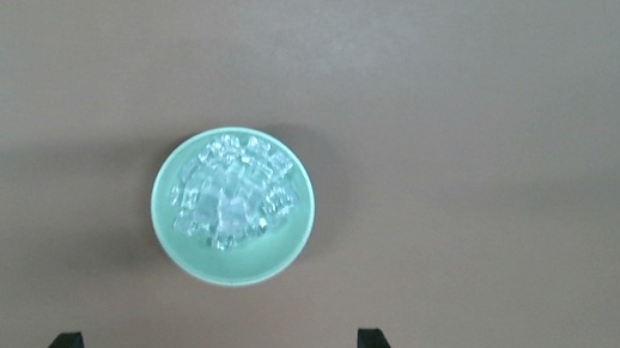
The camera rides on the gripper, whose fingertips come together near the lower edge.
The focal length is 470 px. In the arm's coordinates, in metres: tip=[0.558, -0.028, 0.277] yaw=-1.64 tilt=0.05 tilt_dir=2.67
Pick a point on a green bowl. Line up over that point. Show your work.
Green bowl: at (255, 261)
Where the gripper would land: (242, 193)
Gap right in the image ≈ 0.011 m
Gap up in the image ≈ -0.059 m
Image right, in the arm's axes = (cos(yaw), sin(yaw)) = (cos(-1.64), sin(-1.64)) = (-0.069, -0.998)
Image up, in the arm's axes = (-sin(yaw), cos(yaw)) = (0.998, -0.069)
Move = gap right * image right + gap up * image up = 0.011 * (-0.069, -0.998) + (-0.059) * (0.998, -0.069) = (-0.060, -0.007) m
New position = tip + move = (0.558, -0.028) + (-0.060, -0.007) = (0.498, -0.035) m
Distance to move = sqrt((-0.060)^2 + (-0.007)^2) = 0.060 m
Lined up before the move (within 0.02 m)? 0.060 >= 0.02, so no
